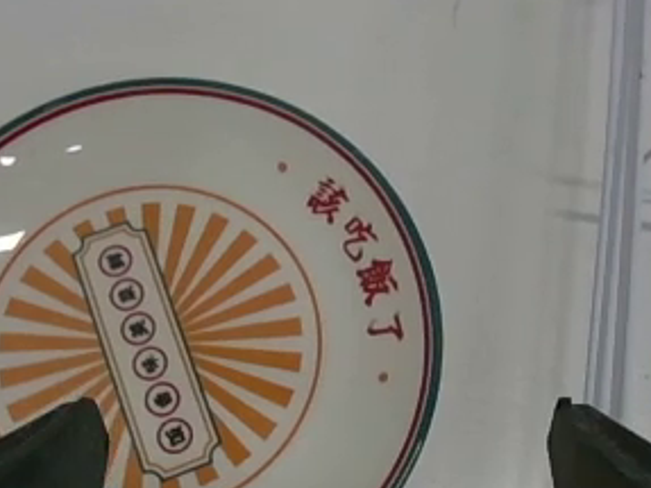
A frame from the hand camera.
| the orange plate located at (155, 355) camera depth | 33 cm |
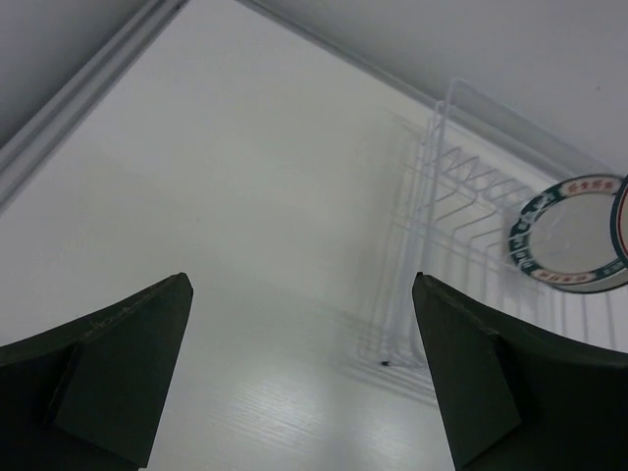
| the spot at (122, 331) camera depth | 10 cm |
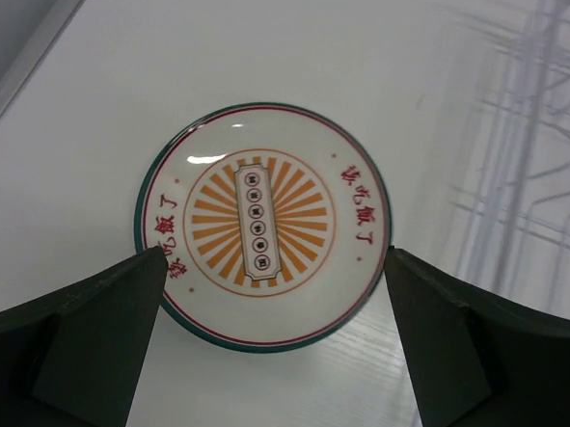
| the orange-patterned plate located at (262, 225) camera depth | 31 cm |
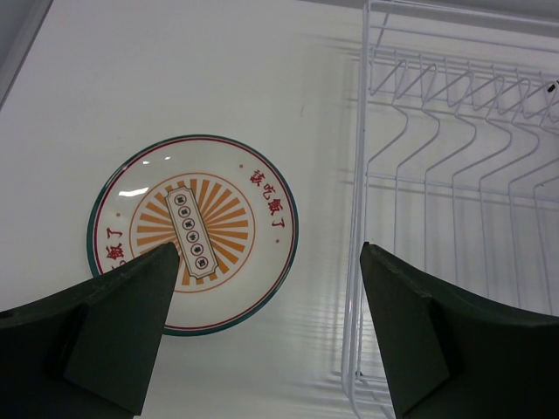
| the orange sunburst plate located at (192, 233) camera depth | 35 cm |
